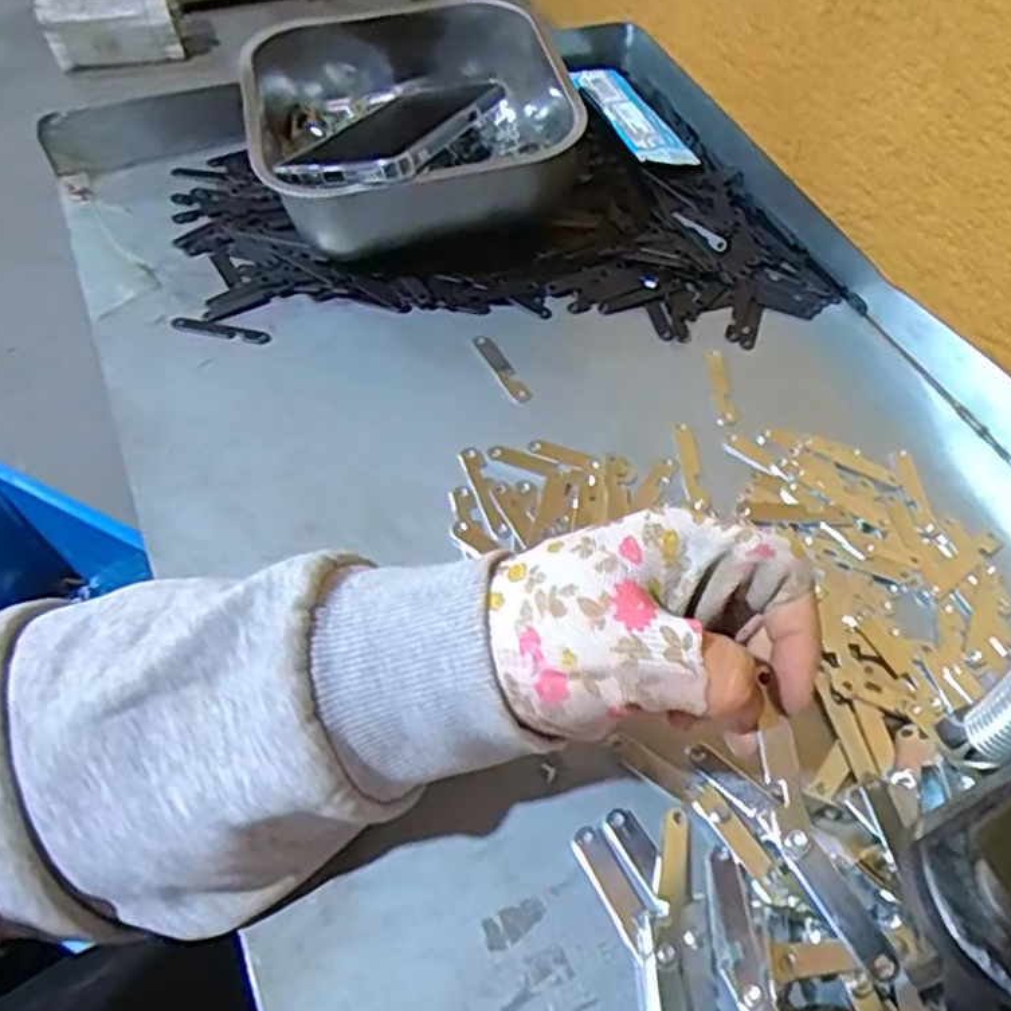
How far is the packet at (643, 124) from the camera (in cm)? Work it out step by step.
Endpoints: (585, 69), (676, 166)
Physical span ≈ 9.1 cm
Apparent span = sqrt((676 - 585)^2 + (166 - 69)^2) = 133 px
Focal length ≈ 840 px
Depth = focal length * physical span / apparent span = 840 * 9.1 / 133 = 57.5 cm
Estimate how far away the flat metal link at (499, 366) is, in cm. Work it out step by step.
Endpoints: (477, 336), (526, 403)
Physical span ≈ 4.4 cm
Apparent span = sqrt((526 - 477)^2 + (403 - 336)^2) = 83 px
Depth = focal length * physical span / apparent span = 840 * 4.4 / 83 = 44.5 cm
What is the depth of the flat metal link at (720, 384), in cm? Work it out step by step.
Endpoints: (712, 351), (729, 426)
Physical span ≈ 4.2 cm
Apparent span = sqrt((729 - 712)^2 + (426 - 351)^2) = 77 px
Depth = focal length * physical span / apparent span = 840 * 4.2 / 77 = 45.8 cm
